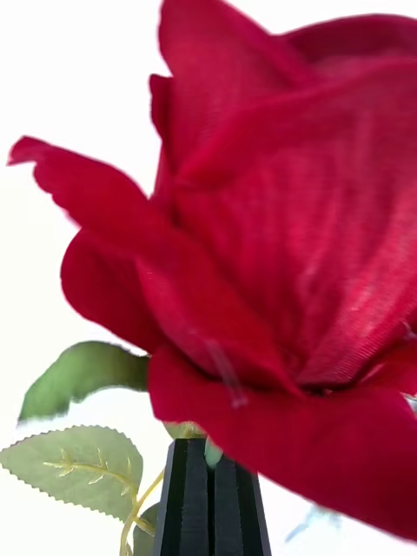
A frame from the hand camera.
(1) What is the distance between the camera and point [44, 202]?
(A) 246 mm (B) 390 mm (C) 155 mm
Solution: (A) 246 mm
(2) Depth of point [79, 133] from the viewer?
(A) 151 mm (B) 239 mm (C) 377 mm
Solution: (B) 239 mm
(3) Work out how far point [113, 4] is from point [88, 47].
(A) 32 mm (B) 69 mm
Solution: (A) 32 mm
